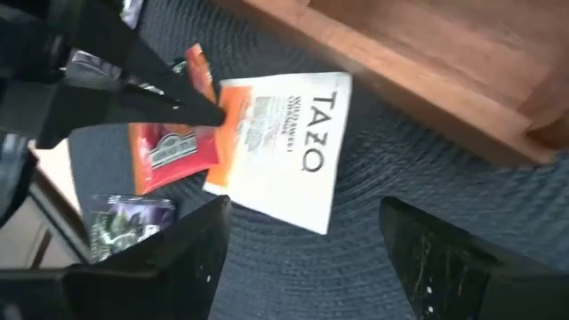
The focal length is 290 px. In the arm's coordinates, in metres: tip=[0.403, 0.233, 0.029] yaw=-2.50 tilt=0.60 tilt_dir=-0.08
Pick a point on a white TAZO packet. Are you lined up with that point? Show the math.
White TAZO packet: pixel (279, 136)
Where the gripper would land if lowered vertically: (339, 200)
Gap right in the image ≈ -0.030 m
Gap up in the image ≈ 0.032 m
Image right, in the arm's axes = (cos(yaw), sin(yaw)) = (cos(-2.50), sin(-2.50)) = (-0.801, -0.598)
Image up, in the arm's axes = (-sin(yaw), cos(yaw)) = (0.598, -0.801)
Move = gap right * image right + gap up * image up = -0.030 * (-0.801, -0.598) + 0.032 * (0.598, -0.801) = (0.043, -0.008) m
Target = tip + move = (0.403, 0.233) + (0.043, -0.008) = (0.446, 0.225) m
Distance to move = sqrt(0.043^2 + (-0.008)^2) = 0.044 m
Lined up (within 0.02 m)? 0.044 >= 0.02, so no
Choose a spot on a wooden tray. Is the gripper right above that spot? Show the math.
Wooden tray: pixel (459, 59)
Where the gripper would land if lowered vertically: (339, 200)
Gap right in the image ≈ 0.051 m
Gap up in the image ≈ 0.058 m
Image right, in the arm's axes = (cos(yaw), sin(yaw)) = (cos(-2.50), sin(-2.50)) = (-0.801, -0.598)
Image up, in the arm's axes = (-sin(yaw), cos(yaw)) = (0.598, -0.801)
Move = gap right * image right + gap up * image up = 0.051 * (-0.801, -0.598) + 0.058 * (0.598, -0.801) = (-0.006, -0.077) m
Target = tip + move = (0.403, 0.233) + (-0.006, -0.077) = (0.397, 0.156) m
Distance to move = sqrt((-0.006)^2 + (-0.077)^2) = 0.077 m
Lined up (within 0.02 m)? 0.077 >= 0.02, so no
